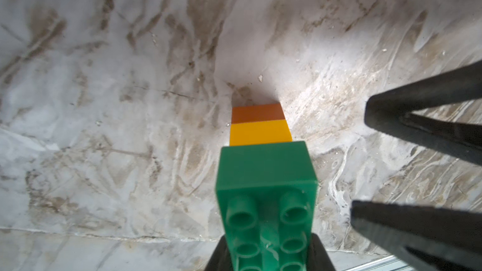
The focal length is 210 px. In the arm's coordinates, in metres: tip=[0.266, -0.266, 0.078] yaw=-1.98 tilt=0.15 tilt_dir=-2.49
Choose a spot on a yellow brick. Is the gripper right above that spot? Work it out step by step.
Yellow brick: at (271, 131)
Spot straight below the gripper: (270, 245)
Offset right in the picture ≈ 0.006 m
Offset up in the picture ≈ 0.032 m
Picture right, in the arm's axes = (cos(yaw), sin(yaw)) = (cos(-1.98), sin(-1.98)) = (-0.398, -0.917)
Picture up, in the arm's axes = (-sin(yaw), cos(yaw)) = (0.917, -0.398)
Move = offset right × picture right + offset up × picture up = 0.006 × (-0.398, -0.917) + 0.032 × (0.917, -0.398) = (0.027, -0.018) m
Target = tip + move = (0.266, -0.266) + (0.027, -0.018) = (0.293, -0.284) m
Length of the move = √(0.027² + (-0.018)²) = 0.032 m
Lined up (within 0.02 m)? 0.032 ≥ 0.02, so no
